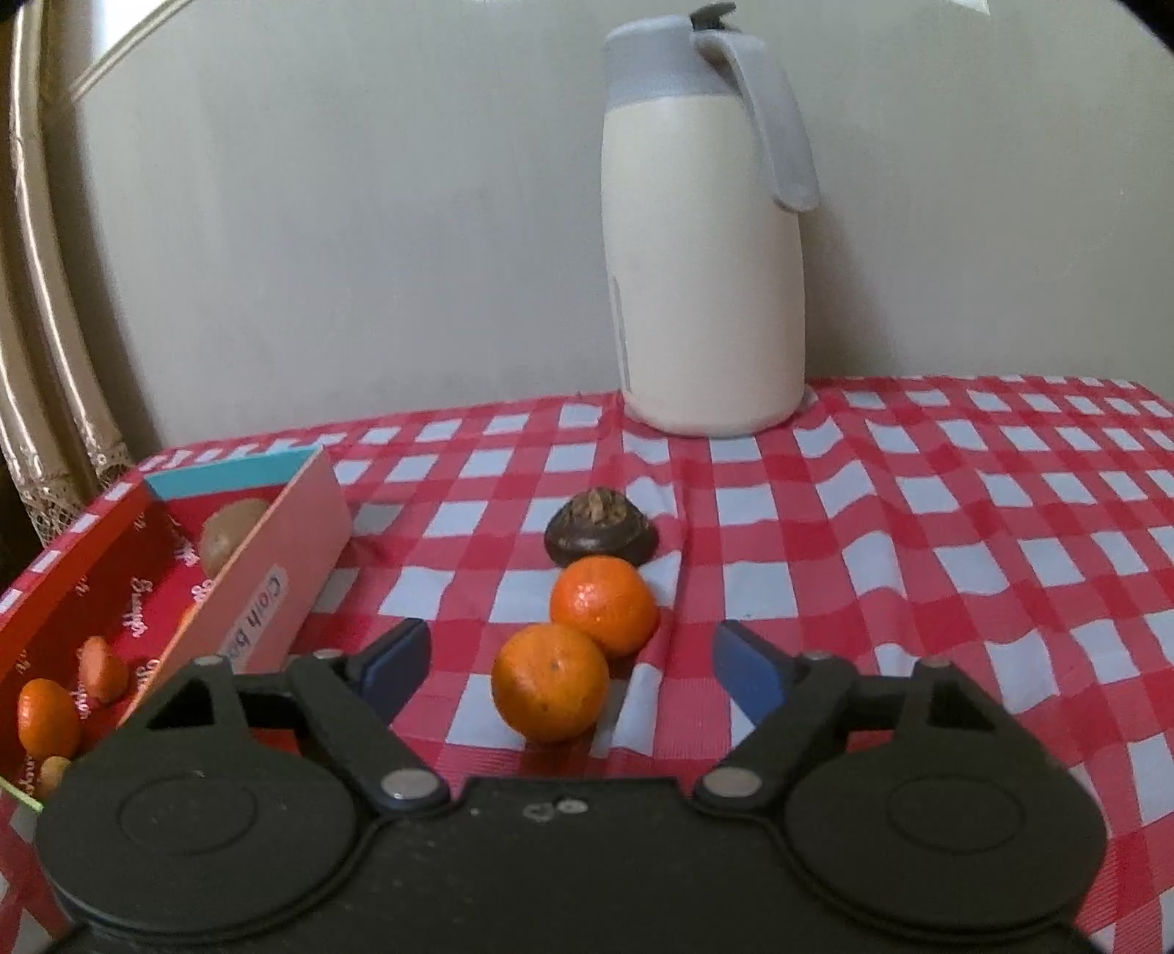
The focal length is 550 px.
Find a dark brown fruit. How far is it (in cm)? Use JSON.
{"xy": [600, 530], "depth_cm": 22.6}
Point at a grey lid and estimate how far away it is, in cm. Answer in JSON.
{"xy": [660, 65], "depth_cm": 22.0}
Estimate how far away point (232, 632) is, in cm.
17.8
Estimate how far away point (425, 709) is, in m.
0.18
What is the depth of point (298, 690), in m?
0.08
